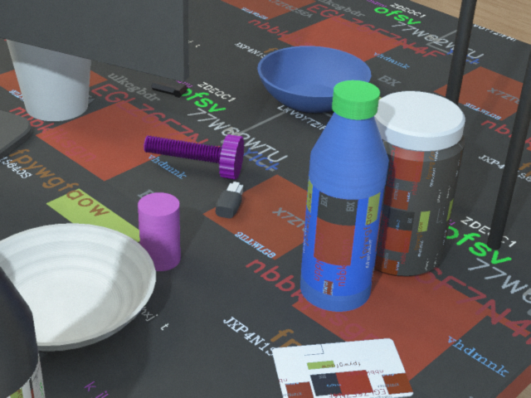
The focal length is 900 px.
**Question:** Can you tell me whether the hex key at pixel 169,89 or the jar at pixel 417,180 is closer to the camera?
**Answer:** jar

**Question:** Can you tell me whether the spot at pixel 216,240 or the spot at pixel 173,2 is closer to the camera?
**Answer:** spot at pixel 173,2

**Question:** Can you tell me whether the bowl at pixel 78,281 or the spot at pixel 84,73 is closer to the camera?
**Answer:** bowl at pixel 78,281

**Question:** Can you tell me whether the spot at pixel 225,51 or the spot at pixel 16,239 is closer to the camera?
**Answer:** spot at pixel 16,239

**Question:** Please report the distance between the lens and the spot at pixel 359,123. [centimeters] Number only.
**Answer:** 58.0

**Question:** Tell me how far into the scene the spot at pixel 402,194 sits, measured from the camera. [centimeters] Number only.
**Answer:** 64.1

